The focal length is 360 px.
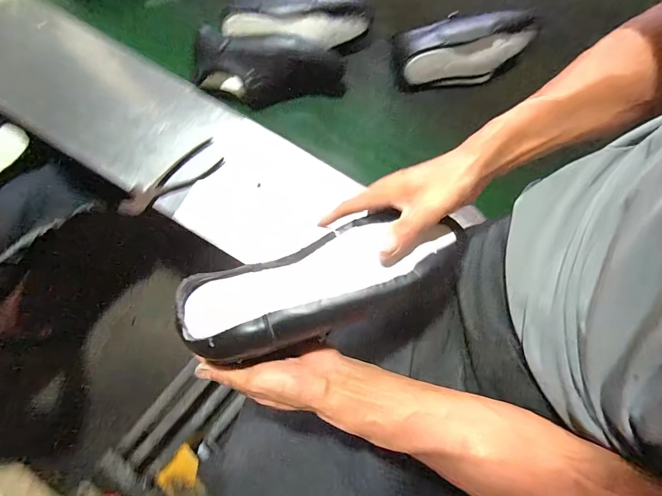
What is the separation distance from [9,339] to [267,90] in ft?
3.337

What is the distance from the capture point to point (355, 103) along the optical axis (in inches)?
28.33

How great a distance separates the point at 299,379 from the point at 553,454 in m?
0.229

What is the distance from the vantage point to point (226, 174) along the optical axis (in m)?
0.635

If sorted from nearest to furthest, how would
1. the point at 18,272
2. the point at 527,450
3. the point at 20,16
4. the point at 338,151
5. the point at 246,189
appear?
the point at 527,450
the point at 246,189
the point at 338,151
the point at 20,16
the point at 18,272

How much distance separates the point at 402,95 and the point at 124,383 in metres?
1.154

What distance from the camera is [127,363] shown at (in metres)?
1.172

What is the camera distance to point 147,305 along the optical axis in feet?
4.197

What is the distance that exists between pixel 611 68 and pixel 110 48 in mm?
797

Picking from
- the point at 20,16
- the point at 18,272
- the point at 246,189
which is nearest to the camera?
the point at 246,189

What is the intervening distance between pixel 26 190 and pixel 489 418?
3.460ft

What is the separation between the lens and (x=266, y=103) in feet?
2.268

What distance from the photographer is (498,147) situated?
329 mm

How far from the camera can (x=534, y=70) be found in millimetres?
698

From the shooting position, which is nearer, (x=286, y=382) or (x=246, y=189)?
(x=286, y=382)

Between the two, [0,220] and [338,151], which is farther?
[0,220]

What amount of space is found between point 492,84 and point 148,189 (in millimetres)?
690

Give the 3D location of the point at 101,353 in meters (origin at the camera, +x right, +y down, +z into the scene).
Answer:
(-0.727, 0.334, 1.143)

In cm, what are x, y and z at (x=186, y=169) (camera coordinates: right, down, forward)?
(-25.9, -14.1, 64.8)

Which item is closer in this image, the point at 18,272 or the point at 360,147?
the point at 360,147

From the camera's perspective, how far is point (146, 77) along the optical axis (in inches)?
26.97

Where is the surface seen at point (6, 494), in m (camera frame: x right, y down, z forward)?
(-0.473, 0.359, 0.526)

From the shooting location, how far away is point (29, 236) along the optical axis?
856mm
